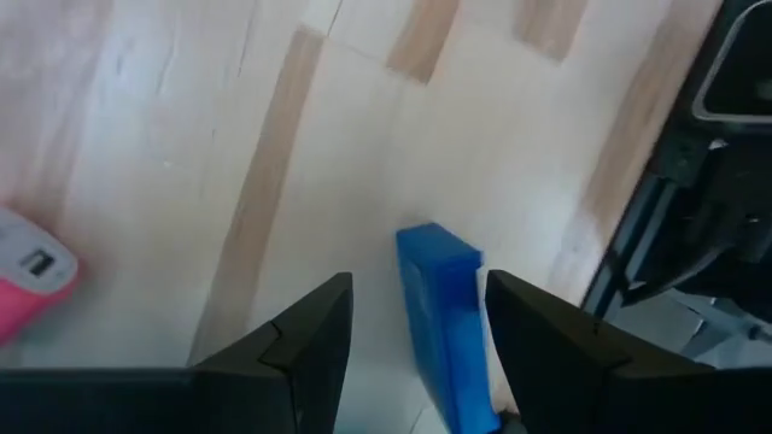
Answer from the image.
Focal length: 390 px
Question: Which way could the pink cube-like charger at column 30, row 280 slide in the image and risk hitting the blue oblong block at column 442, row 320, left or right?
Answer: Right.

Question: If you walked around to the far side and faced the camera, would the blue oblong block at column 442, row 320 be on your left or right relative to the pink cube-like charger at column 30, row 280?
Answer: Left.

